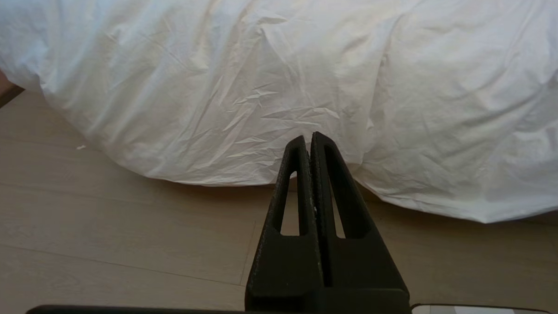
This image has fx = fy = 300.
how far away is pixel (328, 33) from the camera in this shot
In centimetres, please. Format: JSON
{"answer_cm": 50.3}
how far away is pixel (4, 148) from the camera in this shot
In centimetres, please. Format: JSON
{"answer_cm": 110.0}
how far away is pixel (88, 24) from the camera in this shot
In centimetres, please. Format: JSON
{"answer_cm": 58.8}
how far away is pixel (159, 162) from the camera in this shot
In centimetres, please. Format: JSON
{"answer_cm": 66.1}
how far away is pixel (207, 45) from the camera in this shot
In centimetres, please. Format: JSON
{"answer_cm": 56.1}
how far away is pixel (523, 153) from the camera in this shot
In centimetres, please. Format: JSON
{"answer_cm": 53.6}
